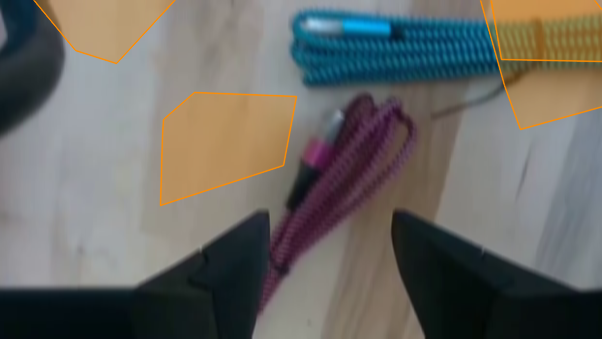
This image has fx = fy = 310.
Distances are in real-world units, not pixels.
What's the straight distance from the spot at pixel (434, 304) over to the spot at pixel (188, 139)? Approx. 4.4 inches.
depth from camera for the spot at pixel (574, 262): Approx. 4.9 inches.
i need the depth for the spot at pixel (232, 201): Approx. 5.4 inches.
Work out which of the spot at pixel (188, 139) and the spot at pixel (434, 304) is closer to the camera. The spot at pixel (434, 304).
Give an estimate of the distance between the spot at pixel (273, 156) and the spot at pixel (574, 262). Approx. 5.1 inches.
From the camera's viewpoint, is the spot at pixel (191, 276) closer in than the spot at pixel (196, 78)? Yes.
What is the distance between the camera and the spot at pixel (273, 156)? Approx. 5.2 inches.
